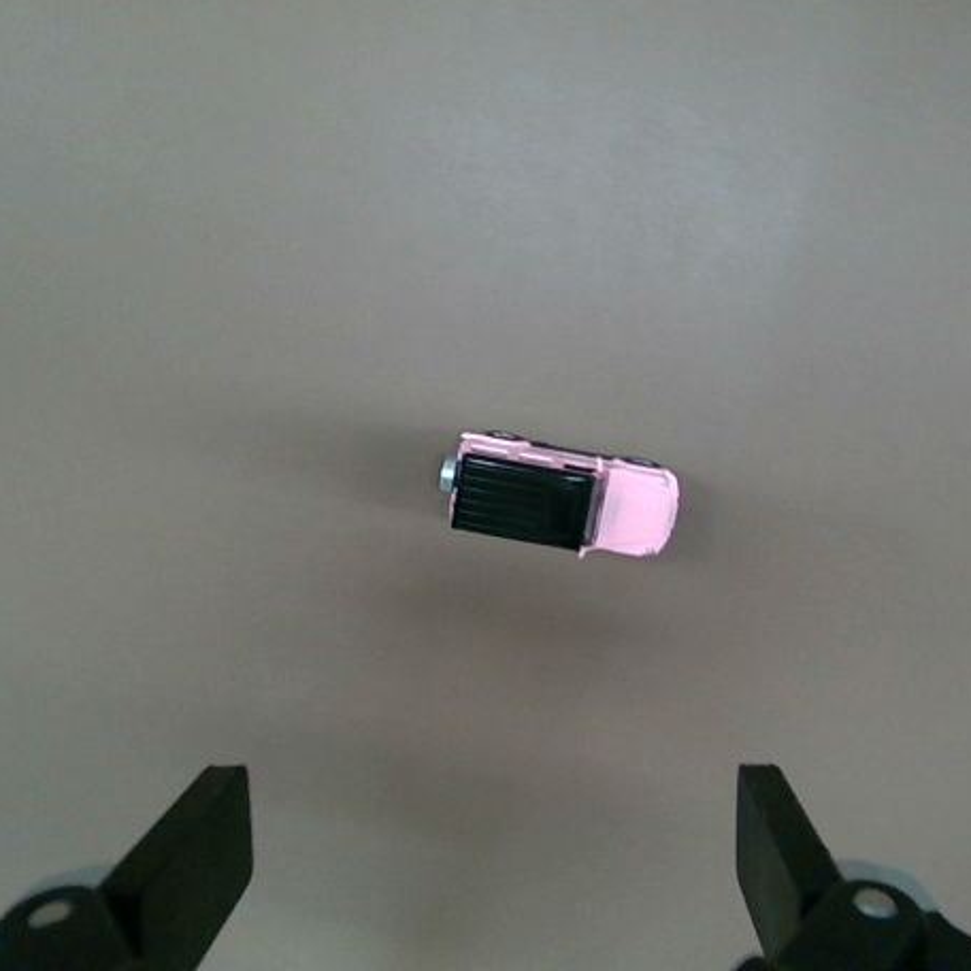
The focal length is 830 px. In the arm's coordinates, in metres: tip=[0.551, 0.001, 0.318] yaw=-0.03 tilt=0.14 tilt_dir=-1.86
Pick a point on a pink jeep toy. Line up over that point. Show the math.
Pink jeep toy: at (520, 490)
Going straight down, the gripper lands at: (546, 468)
Offset right in the image ≈ -0.014 m
Offset up in the image ≈ -0.011 m
Image right, in the arm's axes = (cos(yaw), sin(yaw)) = (cos(-0.03), sin(-0.03)) = (1.000, -0.030)
Image up, in the arm's axes = (-sin(yaw), cos(yaw)) = (0.030, 1.000)
Move = offset right × image right + offset up × image up = -0.014 × (1.000, -0.030) + (-0.011) × (0.030, 1.000) = (-0.014, -0.011) m
Target = tip + move = (0.551, 0.001) + (-0.014, -0.011) = (0.537, -0.010) m
Distance to move = √((-0.014)² + (-0.011)²) = 0.018 m
Lined up already (within 0.02 m)? 0.018 < 0.02, so yes
